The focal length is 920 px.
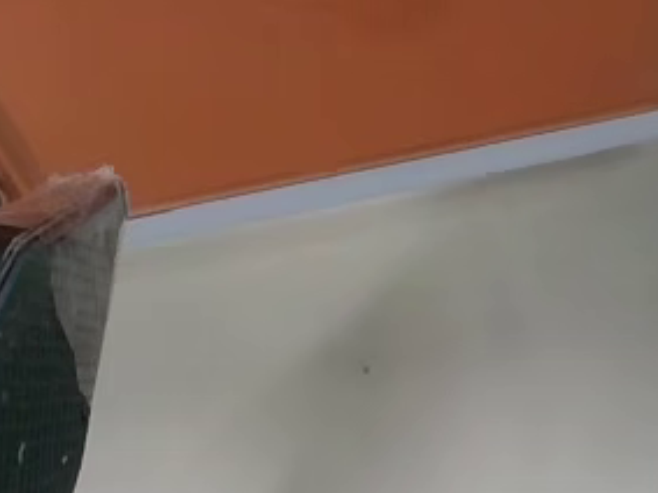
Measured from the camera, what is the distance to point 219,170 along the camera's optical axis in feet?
0.474

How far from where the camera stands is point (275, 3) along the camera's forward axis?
115 mm

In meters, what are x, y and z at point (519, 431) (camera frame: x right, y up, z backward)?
(0.036, -0.035, -0.180)

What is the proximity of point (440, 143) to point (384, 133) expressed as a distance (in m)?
0.010

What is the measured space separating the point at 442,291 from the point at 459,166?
0.146 feet

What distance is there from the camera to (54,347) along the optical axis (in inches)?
3.17

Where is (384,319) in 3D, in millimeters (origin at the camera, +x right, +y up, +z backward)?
(11, -15, -192)

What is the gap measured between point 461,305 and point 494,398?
2.0cm

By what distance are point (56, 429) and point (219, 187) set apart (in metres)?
0.071

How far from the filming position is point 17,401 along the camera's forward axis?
7.2cm

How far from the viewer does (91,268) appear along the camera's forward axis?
92 mm

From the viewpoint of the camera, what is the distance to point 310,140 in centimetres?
14.2

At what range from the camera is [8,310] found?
7.0 centimetres

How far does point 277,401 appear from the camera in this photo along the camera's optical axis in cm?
18.6

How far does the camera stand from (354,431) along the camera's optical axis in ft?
0.601

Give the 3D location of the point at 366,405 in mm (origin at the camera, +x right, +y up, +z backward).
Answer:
(7, -31, -185)
